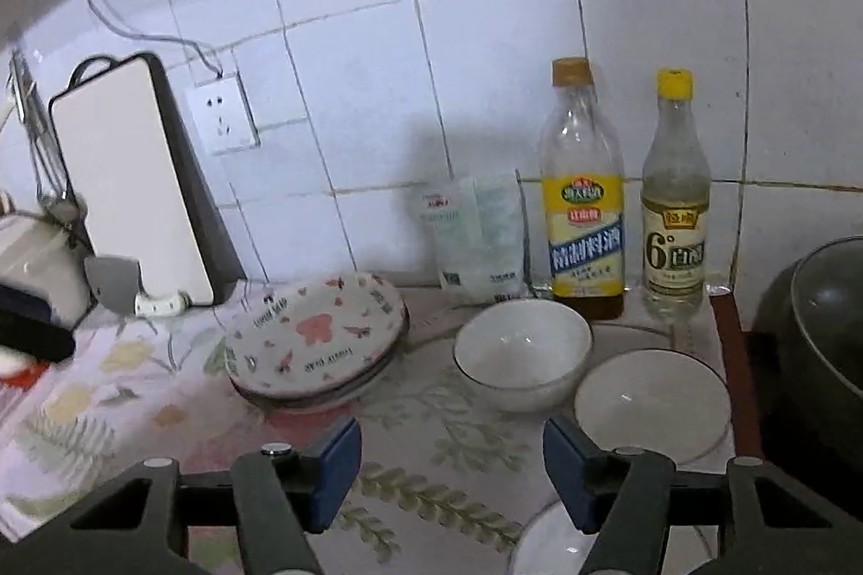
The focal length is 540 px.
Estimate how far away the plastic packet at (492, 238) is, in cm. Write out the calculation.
Actual span ≈ 9.5 cm
Endpoints: (434, 246), (526, 234)
Span in pixels = √((526 - 434)² + (246 - 234)²) = 93 px
Depth = focal length · actual span / span in pixels = 540 · 9.5 / 93 = 55.2 cm
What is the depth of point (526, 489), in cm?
39.6
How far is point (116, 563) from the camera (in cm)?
5.4
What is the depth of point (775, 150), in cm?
42.9
